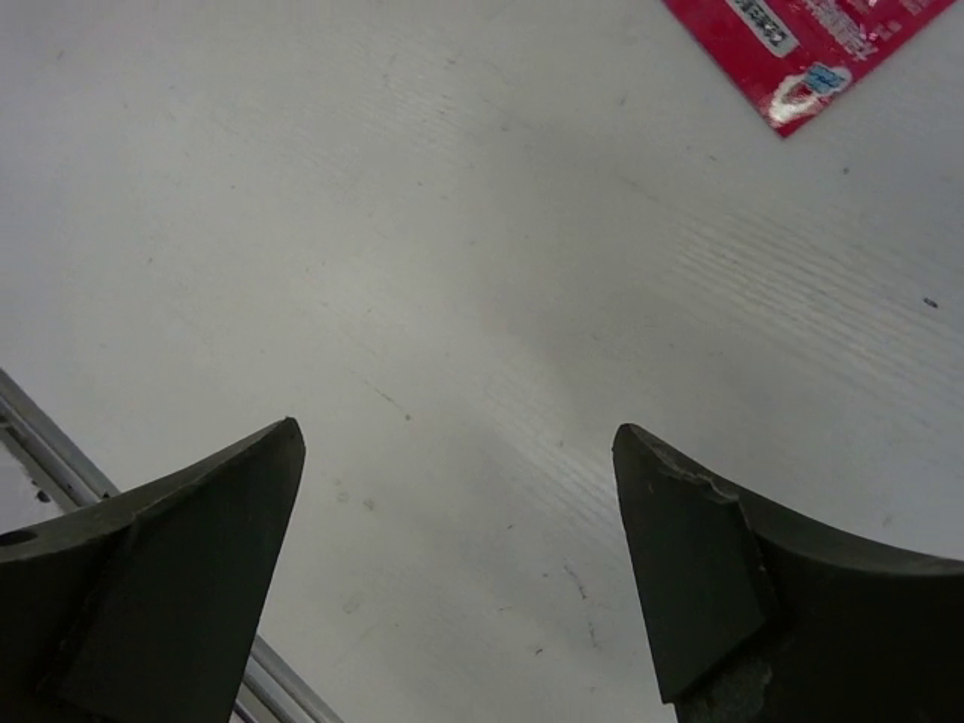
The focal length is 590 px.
1. fingertips to the pink-red packet near 791,53, forward component along the tool axis only?
around 0.129 m
2. Side offset from my fingertips to the pink-red packet near 791,53?
0.111 m to the right
